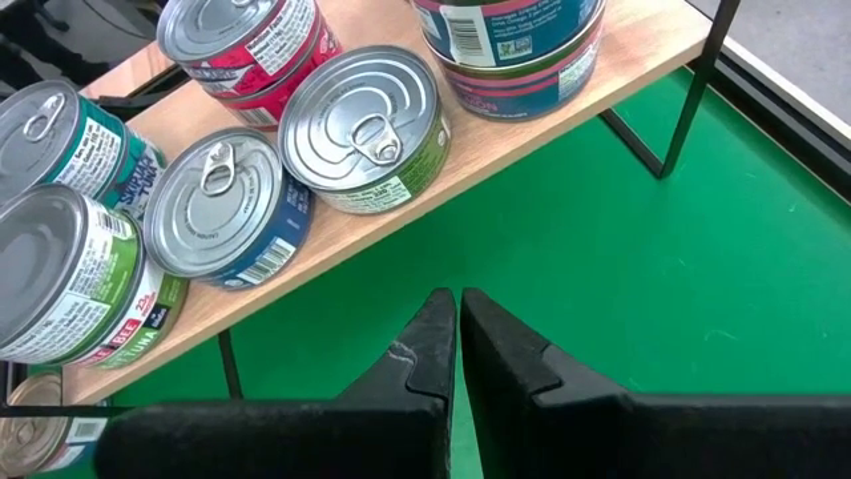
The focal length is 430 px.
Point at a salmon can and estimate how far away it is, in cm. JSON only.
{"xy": [512, 93], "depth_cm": 19.8}
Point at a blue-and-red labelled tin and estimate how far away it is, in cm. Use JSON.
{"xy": [48, 443], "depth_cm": 36.9}
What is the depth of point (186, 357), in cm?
41.3
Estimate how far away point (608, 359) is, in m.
0.299
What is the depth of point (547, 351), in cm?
7.1
